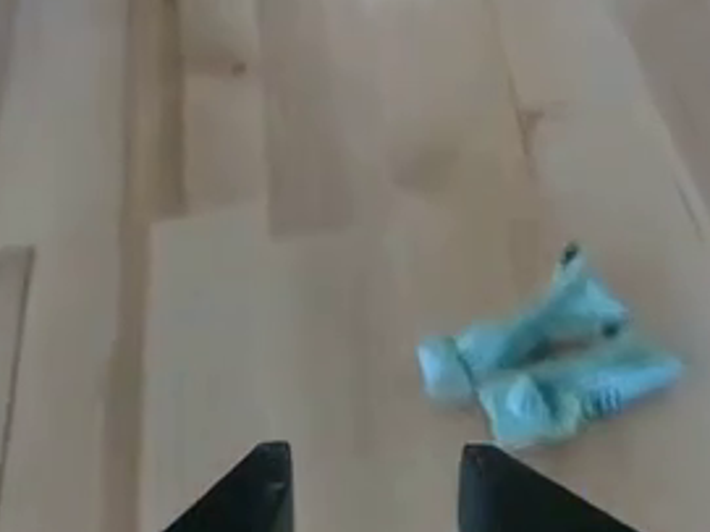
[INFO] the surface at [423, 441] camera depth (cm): 23.0
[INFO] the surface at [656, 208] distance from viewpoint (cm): 26.5
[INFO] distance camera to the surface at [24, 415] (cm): 25.5
